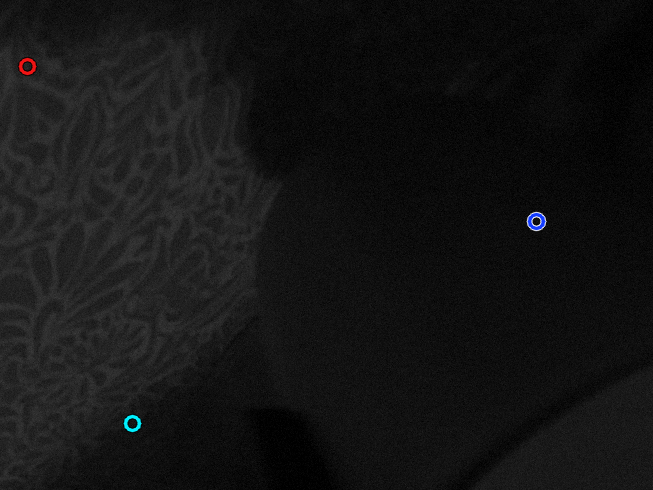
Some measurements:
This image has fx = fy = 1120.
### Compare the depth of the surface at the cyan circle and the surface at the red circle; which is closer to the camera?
surface at the red circle

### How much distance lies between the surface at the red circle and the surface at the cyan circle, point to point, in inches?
4.9

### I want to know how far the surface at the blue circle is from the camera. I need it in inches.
7.0

